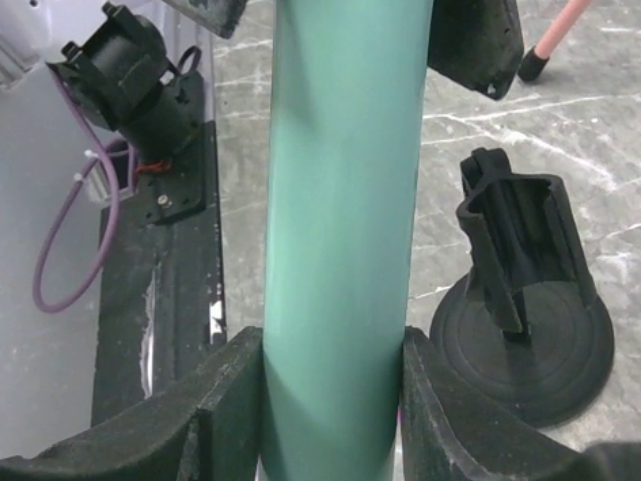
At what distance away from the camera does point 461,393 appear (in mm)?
96

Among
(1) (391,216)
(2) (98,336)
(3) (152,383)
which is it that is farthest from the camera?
(2) (98,336)

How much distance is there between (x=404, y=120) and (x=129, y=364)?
1.380 feet

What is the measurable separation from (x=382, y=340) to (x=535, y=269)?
12.0 centimetres

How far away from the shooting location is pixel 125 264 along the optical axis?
54.9cm

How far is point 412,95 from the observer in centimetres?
12.2

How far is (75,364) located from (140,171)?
19.9cm

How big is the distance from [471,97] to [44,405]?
444mm

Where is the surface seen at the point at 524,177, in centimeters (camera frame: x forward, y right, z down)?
(20.9, 7.4, -2.3)

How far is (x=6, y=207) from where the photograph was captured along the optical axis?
669 millimetres

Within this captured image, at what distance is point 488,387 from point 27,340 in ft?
1.358

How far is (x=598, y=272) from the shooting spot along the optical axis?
38.1cm

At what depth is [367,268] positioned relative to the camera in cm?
12.1

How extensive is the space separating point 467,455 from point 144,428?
45 millimetres

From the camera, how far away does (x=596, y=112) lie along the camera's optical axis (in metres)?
0.450

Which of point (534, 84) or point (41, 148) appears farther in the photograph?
point (41, 148)

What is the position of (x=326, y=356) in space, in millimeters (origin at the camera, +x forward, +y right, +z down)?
(122, 1, 24)

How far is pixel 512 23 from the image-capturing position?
0.430 ft

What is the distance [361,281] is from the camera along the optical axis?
0.121m

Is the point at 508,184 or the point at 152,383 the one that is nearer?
the point at 508,184

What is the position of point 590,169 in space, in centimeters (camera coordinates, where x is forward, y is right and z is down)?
(42.6, 19.9, -5.3)

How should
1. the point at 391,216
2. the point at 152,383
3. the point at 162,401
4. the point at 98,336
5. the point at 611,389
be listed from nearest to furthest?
1. the point at 162,401
2. the point at 391,216
3. the point at 611,389
4. the point at 152,383
5. the point at 98,336

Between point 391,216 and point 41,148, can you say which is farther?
point 41,148
